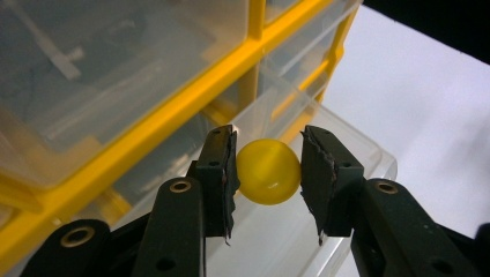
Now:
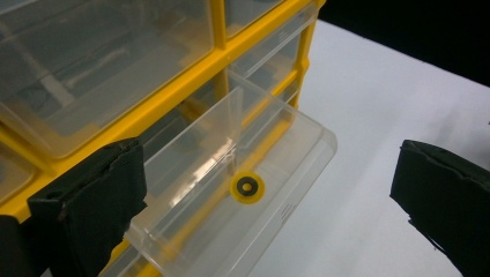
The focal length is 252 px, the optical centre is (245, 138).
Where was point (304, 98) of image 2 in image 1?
[330, 90]
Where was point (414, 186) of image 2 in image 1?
on the gripper
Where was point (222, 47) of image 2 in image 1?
[257, 37]
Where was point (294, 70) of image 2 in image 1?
[325, 60]
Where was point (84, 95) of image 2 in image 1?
[79, 107]
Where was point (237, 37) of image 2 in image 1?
[275, 23]
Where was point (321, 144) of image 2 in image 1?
[380, 172]
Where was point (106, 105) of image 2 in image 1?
[110, 117]
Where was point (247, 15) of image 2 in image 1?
out of view
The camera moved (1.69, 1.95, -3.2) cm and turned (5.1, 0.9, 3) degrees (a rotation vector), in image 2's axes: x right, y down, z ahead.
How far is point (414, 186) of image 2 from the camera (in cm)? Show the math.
Same point in image 1: it moves with the camera, so can't triangulate
Depth ≈ 8.0 cm
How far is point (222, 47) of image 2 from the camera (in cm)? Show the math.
Same point in image 1: (257, 37)
Lens distortion: small
Without the rotation = (257, 37) rotated by (-5.1, -0.9, -3) degrees = (248, 62)
Disparity in x = 248 - 222 = 26 px
Pixels from centre = 248 - 245 = 3 px
Depth = (focal length · move right - pixels from centre · move ahead) / disparity = (252 · 1.69 - 3 · (-3.2)) / 26 = (425.88 - (-9.6)) / 26 = 435.48 / 26 = 16.7 cm
